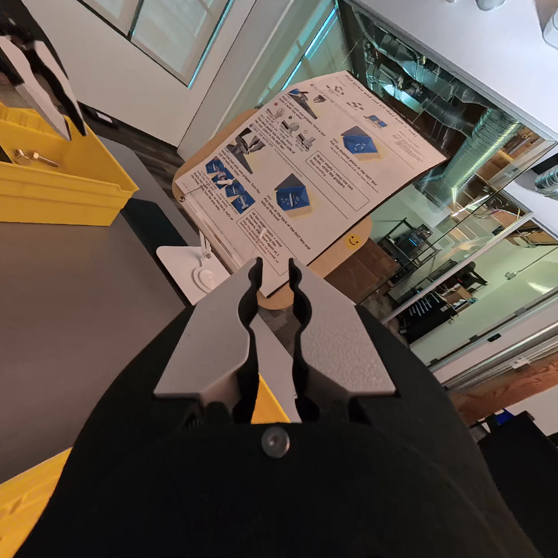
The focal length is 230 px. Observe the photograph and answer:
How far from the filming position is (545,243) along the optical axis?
4311 mm

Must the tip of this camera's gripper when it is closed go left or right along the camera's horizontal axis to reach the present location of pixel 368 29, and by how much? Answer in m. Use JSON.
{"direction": "right", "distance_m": 1.129}

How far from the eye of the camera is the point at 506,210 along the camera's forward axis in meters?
3.627

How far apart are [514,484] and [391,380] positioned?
2.711 ft

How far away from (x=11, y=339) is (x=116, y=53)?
10.358 ft

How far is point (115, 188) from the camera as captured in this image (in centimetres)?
38.8

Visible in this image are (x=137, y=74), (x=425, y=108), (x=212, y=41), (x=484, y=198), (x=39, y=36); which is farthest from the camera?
(x=484, y=198)

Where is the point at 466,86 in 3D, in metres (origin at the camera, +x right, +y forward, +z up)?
(2.057, 2.567, 2.108)

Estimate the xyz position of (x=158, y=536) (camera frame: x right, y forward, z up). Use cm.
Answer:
(-2.0, 3.9, -4.2)

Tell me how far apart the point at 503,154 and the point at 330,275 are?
3.136 m

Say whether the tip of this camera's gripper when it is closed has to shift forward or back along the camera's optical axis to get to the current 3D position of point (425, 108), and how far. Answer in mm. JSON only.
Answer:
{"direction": "forward", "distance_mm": 3342}

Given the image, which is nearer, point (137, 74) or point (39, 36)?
point (39, 36)

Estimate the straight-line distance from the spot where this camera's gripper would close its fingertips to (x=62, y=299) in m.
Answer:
0.329

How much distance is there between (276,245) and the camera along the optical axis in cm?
39.1

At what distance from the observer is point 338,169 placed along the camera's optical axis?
0.388 m

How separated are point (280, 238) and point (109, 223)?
332 mm

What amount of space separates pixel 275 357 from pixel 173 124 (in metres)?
3.558

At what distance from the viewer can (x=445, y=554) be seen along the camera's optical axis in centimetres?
3.7

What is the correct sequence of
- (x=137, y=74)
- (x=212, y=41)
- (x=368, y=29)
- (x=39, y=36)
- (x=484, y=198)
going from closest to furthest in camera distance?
(x=39, y=36) → (x=137, y=74) → (x=212, y=41) → (x=368, y=29) → (x=484, y=198)

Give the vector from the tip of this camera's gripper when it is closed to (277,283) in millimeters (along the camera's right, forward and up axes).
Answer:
(-1, 225, -20)

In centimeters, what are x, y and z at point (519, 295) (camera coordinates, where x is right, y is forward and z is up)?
(342.9, 334.2, -23.4)

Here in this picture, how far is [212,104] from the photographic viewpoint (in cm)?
296.4

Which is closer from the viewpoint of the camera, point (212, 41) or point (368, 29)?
point (212, 41)

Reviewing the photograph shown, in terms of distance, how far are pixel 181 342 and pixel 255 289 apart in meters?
0.046

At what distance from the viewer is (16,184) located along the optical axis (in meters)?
0.296

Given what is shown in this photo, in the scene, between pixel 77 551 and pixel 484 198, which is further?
pixel 484 198

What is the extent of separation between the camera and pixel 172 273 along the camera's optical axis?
18.65 inches
